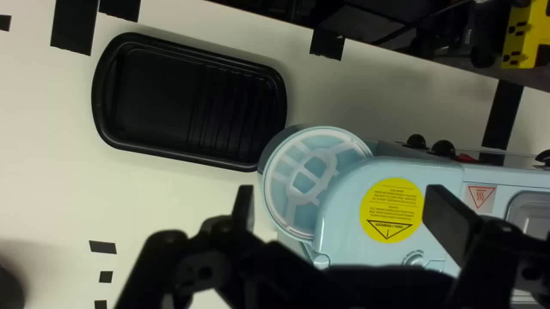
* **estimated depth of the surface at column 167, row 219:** 19 in.
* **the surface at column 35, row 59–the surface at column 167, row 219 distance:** 11 in.
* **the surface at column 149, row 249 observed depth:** 4 in.
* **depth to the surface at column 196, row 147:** 18 in.
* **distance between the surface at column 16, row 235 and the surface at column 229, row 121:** 14 in.
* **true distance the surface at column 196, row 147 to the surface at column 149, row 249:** 15 in.
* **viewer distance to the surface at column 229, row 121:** 18 in.
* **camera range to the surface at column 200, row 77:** 18 in.
